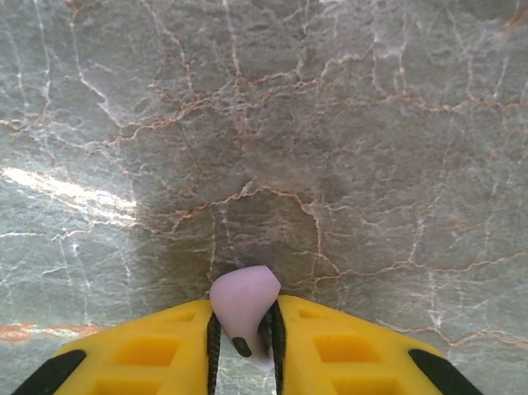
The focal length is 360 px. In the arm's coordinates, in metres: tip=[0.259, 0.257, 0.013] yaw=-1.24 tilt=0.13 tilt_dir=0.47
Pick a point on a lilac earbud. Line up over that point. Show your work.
Lilac earbud: pixel (244, 297)
Where the gripper would land: (246, 310)
Offset right in the picture ≈ -0.001 m
Offset up in the picture ≈ 0.010 m
Picture right, in the arm's axes = (cos(yaw), sin(yaw)) = (cos(-1.24), sin(-1.24)) = (0.325, -0.946)
Picture up, in the arm's axes = (-sin(yaw), cos(yaw)) = (0.946, 0.325)
Move = offset right × picture right + offset up × picture up = -0.001 × (0.325, -0.946) + 0.010 × (0.946, 0.325) = (0.009, 0.004) m
Goal = tip + move = (0.259, 0.257) + (0.009, 0.004) = (0.268, 0.261) m
Length of the move = √(0.009² + 0.004²) = 0.010 m
Lined up to begin with (within 0.02 m)? 0.010 < 0.02, so yes
